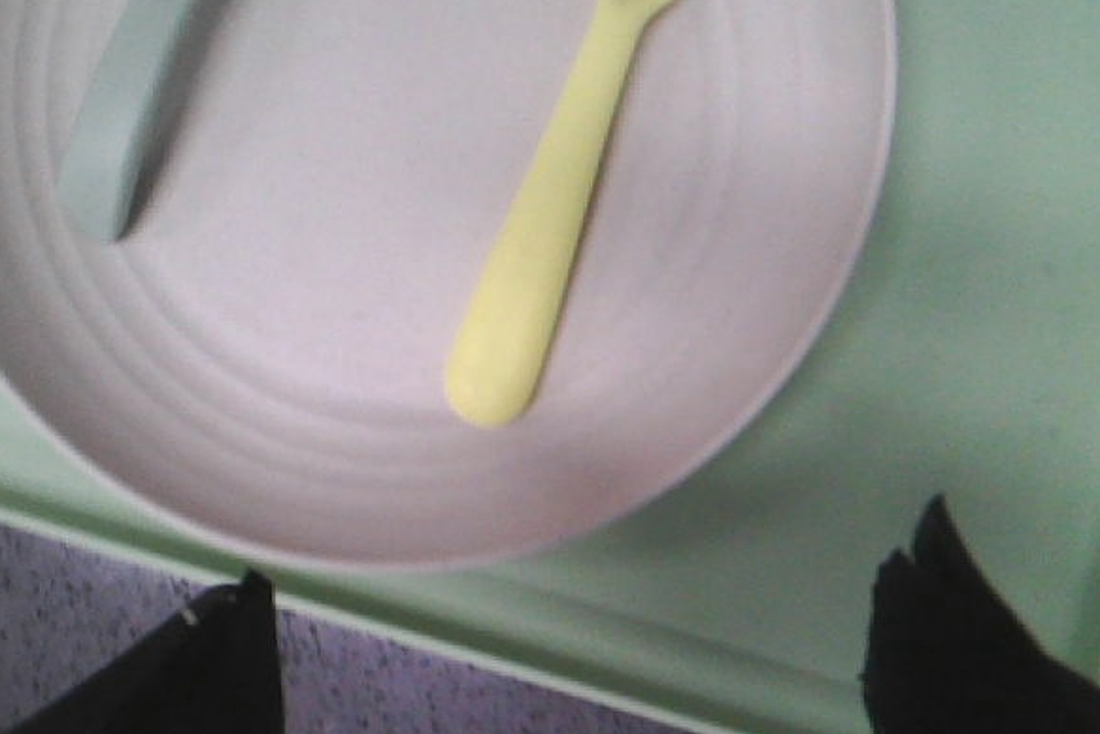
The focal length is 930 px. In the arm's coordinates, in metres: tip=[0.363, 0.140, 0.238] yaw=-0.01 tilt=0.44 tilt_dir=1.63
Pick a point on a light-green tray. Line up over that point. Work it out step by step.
Light-green tray: pixel (978, 370)
Going straight down, the gripper lands at: (584, 556)
Offset right in the picture: about 0.100 m
Offset up in the picture: about 0.044 m
Picture right, in the arm's axes = (cos(yaw), sin(yaw)) = (cos(-0.01), sin(-0.01)) = (1.000, -0.010)
Picture up, in the arm's axes = (-sin(yaw), cos(yaw)) = (0.010, 1.000)
Move = offset right * picture right + offset up * picture up = 0.100 * (1.000, -0.010) + 0.044 * (0.010, 1.000) = (0.100, 0.043) m
Target = tip + move = (0.363, 0.140) + (0.100, 0.043) = (0.463, 0.183) m
Length of the move = sqrt(0.100^2 + 0.043^2) = 0.109 m
Lined up before the move (within 0.02 m)? 0.109 >= 0.02, so no
